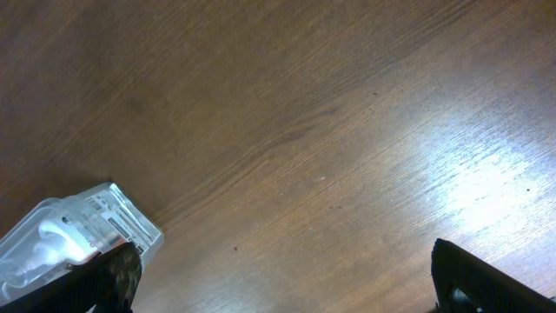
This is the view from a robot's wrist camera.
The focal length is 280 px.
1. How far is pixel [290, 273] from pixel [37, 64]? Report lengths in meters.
Around 0.42 m.
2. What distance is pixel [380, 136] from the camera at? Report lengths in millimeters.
The camera is 340 mm from pixel [380, 136].
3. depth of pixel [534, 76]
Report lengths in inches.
Roughly 12 in from the viewpoint.
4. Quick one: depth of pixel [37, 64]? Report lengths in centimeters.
Looks like 35 cm.
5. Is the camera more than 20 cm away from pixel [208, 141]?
yes
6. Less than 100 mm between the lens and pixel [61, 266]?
no
